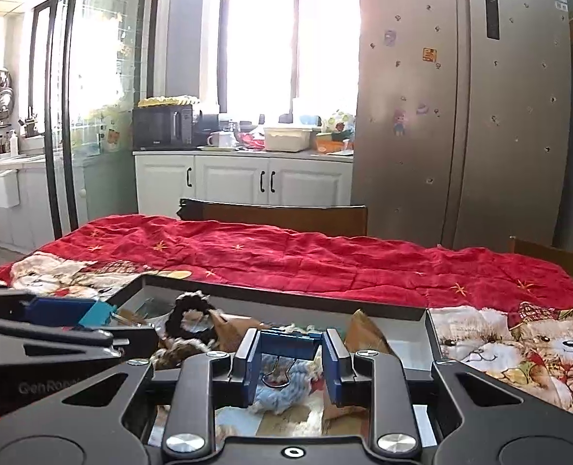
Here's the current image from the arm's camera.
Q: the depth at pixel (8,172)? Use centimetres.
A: 218.8 cm
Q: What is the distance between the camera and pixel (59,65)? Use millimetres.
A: 1480 mm
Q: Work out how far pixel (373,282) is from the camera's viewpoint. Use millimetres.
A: 477 mm
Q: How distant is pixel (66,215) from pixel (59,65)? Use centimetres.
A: 84.4 cm
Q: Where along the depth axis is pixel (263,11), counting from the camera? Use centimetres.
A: 209.2 cm
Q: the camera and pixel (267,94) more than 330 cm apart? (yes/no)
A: no
